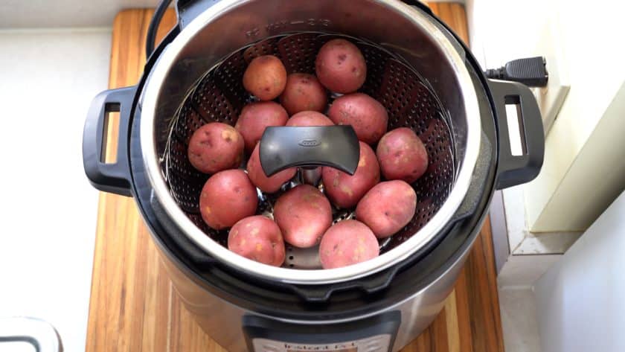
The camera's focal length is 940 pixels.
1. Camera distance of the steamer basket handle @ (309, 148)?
About 69.2 centimetres.
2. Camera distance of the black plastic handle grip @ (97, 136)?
About 72.8 centimetres.
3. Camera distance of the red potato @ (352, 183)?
About 76.9 centimetres.
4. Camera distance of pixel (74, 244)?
About 98.8 centimetres.
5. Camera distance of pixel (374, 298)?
About 67.3 centimetres.
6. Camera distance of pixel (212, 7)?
About 74.9 centimetres.
